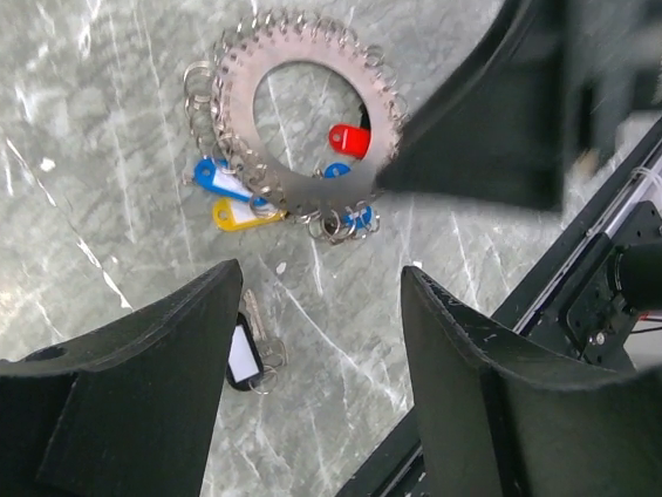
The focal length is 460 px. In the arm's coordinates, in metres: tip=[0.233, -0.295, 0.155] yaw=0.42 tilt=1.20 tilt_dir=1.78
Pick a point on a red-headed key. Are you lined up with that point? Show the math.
Red-headed key: at (350, 140)
Where the gripper would land, going straight down: (215, 303)
Error right in the picture: about 0.085 m
Error up in the picture: about 0.120 m
Picture right, in the arm's axes = (cos(yaw), sin(yaw)) = (cos(0.42), sin(0.42)) = (0.913, 0.408)
Picture up, in the arm's axes = (-sin(yaw), cos(yaw)) = (-0.408, 0.913)
Move = error right * picture right + error up * picture up = 0.085 * (0.913, 0.408) + 0.120 * (-0.408, 0.913) = (0.029, 0.144) m
New position = tip + move = (0.233, -0.295) + (0.029, 0.144) = (0.262, -0.151) m
Distance to move = sqrt(0.029^2 + 0.144^2) = 0.147 m
Lined up (within 0.02 m)? 0.147 >= 0.02, so no
